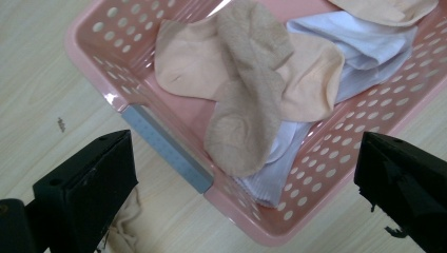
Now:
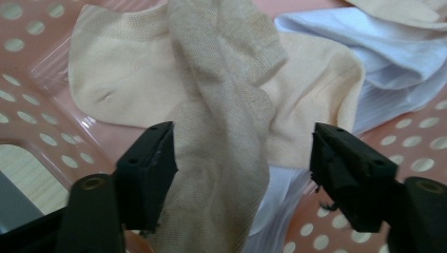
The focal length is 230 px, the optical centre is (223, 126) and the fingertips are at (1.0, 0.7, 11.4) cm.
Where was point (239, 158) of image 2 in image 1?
[264, 112]
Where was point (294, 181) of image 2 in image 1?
[298, 130]
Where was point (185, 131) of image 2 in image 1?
[230, 99]
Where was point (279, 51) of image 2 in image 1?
[289, 47]
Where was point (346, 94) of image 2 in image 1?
[332, 73]
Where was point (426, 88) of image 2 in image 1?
[389, 67]
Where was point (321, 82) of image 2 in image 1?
[316, 66]
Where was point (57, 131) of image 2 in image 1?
[150, 99]
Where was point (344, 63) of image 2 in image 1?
[331, 53]
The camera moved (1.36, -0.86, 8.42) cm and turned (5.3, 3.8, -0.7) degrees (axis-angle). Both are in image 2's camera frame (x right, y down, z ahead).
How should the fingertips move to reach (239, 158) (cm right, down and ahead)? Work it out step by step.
Match in image 1: (264, 112)
Lens distortion: small
Without the rotation = (264, 112) rotated by (-5.3, -3.8, 0.7) degrees = (248, 134)
Shift in y = 134 - 158 = -24 px
Pixels from centre = 134 - 126 = 8 px
Depth = (focal length × move down - pixels from centre × move ahead) / shift = (230 × (-0.86) - 8 × 8.42) / (-24) = (-197.8 - 67.36) / (-24) = -265.16 / (-24) = 11.0 cm
Right of the camera = (x - centre x) × depth / focal length = (239 - 223) × 11.0 / 230 = 0.8 cm
Down from the camera = (y - centre y) × depth / focal length = (158 - 126) × 11.0 / 230 = 1.5 cm
From the fingertips = (right, down, depth) - fingertips = (0.8, 1.5, 11.0) - (1.0, 0.7, 11.4) = (-0.2, 0.8, -0.4) cm
Is that point where the fingertips would close? yes
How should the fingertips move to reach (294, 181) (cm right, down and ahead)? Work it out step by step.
Match in image 1: (298, 130)
Lens distortion: small
Without the rotation = (298, 130) rotated by (-5.3, -3.8, 0.7) degrees = (282, 152)
Shift in y = 152 - 181 = -29 px
Pixels from centre = 152 - 126 = 26 px
Depth = (focal length × move down - pixels from centre × move ahead) / shift = (230 × (-0.86) - 26 × 8.42) / (-29) = (-197.8 - 218.92) / (-29) = -416.72 / (-29) = 14.4 cm
Right of the camera = (x - centre x) × depth / focal length = (294 - 223) × 14.4 / 230 = 4.4 cm
Down from the camera = (y - centre y) × depth / focal length = (181 - 126) × 14.4 / 230 = 3.4 cm
From the fingertips = (right, down, depth) - fingertips = (4.4, 3.4, 14.4) - (1.0, 0.7, 11.4) = (3.4, 2.7, 3.0) cm
Is that point where the fingertips would close? no
